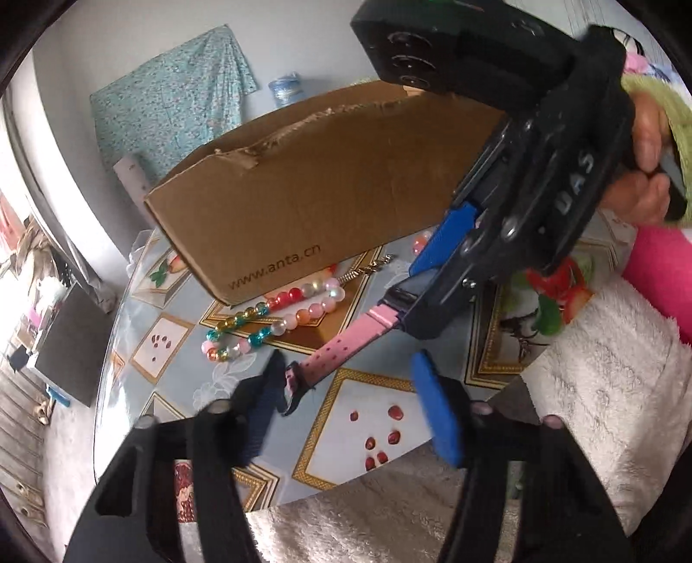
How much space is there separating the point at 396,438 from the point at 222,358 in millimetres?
126

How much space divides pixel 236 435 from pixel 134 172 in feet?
7.03

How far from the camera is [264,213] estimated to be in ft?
0.54

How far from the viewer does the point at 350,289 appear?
0.610ft

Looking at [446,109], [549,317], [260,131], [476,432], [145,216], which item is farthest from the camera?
[145,216]

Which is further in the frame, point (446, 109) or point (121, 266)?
point (121, 266)

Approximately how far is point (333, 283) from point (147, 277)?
30.4cm

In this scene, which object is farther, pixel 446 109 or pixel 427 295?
pixel 446 109

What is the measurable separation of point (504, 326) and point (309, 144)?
15.9 cm

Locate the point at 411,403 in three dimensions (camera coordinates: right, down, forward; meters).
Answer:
(0.032, 0.055, 0.121)

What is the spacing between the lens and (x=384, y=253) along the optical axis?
203 millimetres

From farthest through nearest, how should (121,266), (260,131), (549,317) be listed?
1. (121,266)
2. (260,131)
3. (549,317)

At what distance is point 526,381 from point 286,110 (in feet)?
1.26

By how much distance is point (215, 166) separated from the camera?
13.1cm

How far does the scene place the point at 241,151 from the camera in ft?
0.43

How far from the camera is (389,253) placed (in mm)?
201

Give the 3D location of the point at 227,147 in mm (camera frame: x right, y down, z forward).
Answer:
(-158, -194, 292)

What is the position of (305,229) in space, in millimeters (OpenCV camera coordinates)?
(-29, -45, 185)

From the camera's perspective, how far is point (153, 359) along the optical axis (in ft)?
0.62

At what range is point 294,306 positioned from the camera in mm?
189

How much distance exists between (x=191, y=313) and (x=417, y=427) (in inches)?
8.35

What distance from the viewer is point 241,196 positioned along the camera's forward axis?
0.498 feet

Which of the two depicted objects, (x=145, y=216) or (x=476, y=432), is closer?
(x=476, y=432)
